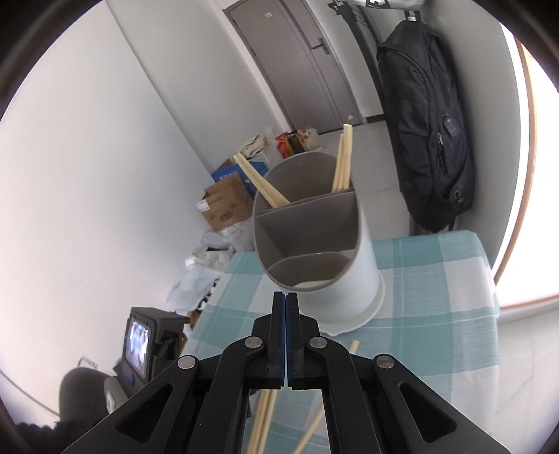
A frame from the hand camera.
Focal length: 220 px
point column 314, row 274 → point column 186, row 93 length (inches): 63.9
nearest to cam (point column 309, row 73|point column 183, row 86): point column 183, row 86
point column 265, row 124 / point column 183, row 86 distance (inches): 41.3
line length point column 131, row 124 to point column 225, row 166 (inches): 29.8
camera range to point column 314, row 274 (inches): 7.9
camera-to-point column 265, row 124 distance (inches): 79.6
